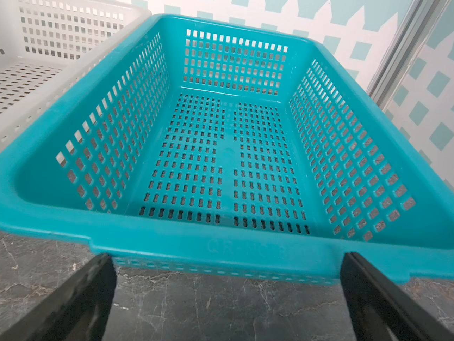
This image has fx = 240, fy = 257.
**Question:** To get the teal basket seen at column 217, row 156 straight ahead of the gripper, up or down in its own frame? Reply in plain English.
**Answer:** The gripper should go down.

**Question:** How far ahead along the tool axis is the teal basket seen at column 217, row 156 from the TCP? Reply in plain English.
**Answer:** Around 19.4 cm forward.

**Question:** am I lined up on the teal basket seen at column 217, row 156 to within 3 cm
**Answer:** no

